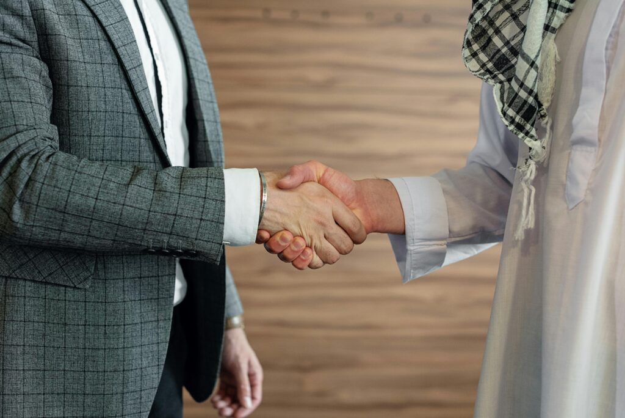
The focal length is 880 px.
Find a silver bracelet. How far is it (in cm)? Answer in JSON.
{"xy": [263, 197], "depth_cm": 100.0}
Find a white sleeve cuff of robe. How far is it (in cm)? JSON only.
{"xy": [421, 227], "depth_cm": 108.8}
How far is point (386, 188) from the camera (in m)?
1.121
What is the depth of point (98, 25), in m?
0.963
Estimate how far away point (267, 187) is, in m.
1.008
